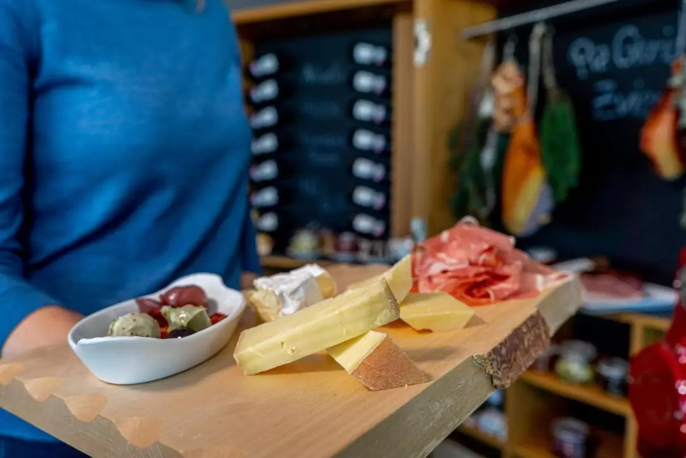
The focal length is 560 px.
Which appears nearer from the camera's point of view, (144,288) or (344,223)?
(144,288)

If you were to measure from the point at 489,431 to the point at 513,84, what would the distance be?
0.82 meters

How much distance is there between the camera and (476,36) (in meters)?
1.43

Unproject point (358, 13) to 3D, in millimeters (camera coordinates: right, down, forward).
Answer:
(41, -563, 1460)

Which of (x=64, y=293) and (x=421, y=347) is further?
(x=64, y=293)

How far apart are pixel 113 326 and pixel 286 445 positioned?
171 millimetres

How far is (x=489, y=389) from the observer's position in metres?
0.41

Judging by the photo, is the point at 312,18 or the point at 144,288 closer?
the point at 144,288

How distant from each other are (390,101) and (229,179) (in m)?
0.92

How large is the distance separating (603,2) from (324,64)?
0.79 m

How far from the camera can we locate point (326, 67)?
1626 mm

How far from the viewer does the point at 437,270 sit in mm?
552

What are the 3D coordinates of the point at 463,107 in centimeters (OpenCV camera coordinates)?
(31, -32, 145)

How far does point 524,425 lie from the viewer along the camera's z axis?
1319mm

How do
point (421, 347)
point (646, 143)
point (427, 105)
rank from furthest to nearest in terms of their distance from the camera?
1. point (427, 105)
2. point (646, 143)
3. point (421, 347)

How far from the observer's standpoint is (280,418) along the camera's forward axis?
12.6 inches

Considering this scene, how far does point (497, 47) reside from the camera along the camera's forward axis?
146 cm

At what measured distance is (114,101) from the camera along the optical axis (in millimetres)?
540

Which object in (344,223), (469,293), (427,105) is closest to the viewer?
(469,293)

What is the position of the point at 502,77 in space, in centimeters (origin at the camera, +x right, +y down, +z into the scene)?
(35, -34, 124)

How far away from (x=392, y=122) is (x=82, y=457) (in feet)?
3.89

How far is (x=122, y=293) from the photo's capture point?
22.3 inches

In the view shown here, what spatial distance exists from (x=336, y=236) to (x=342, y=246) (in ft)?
0.30
